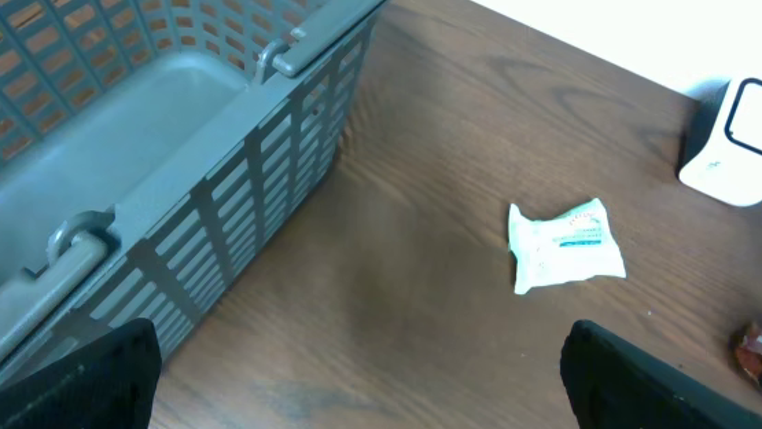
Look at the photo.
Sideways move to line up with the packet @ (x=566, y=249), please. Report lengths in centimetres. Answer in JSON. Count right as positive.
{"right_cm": 20.2}
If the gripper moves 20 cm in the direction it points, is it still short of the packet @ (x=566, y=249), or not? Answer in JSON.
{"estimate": true}
